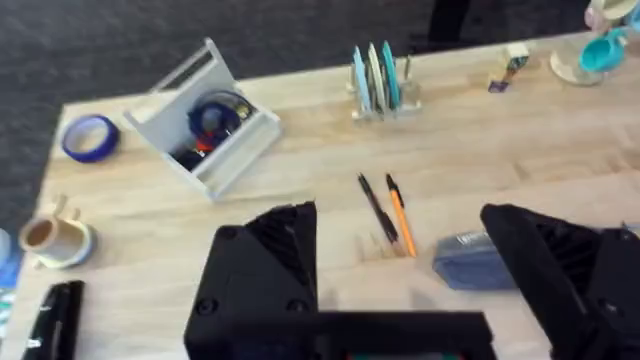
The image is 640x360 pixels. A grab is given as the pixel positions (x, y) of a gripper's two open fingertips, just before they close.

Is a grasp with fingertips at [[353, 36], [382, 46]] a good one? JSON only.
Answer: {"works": false, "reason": "misses"}

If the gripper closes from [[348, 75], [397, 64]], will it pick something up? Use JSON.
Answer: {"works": true}

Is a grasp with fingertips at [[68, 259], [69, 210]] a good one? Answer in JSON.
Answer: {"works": true}

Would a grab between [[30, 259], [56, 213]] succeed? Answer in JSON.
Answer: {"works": true}

